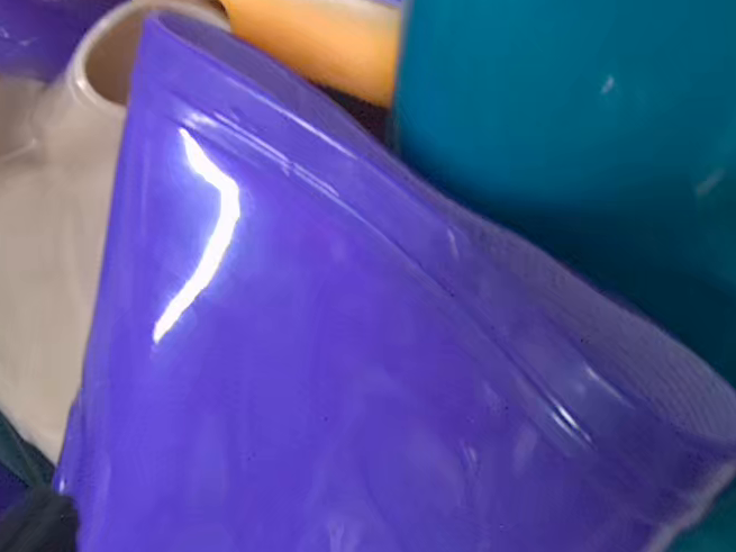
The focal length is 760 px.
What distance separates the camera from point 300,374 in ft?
0.521

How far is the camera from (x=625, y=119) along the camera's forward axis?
0.149m

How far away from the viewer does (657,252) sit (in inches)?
6.25

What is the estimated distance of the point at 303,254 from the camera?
0.151m

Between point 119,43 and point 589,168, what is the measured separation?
0.144 metres

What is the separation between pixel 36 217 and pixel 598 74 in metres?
0.275

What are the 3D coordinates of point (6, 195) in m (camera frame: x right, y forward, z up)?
(-0.167, 0.366, 0.038)

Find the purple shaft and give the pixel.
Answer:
(350, 435)

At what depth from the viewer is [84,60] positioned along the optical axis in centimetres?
22.0

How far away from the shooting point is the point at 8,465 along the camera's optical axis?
1.236 ft

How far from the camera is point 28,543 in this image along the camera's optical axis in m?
0.095

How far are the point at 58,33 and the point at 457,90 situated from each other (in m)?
0.208

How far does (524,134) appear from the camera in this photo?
0.528ft

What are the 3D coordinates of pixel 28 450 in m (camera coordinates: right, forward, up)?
(-0.149, 0.371, -0.067)
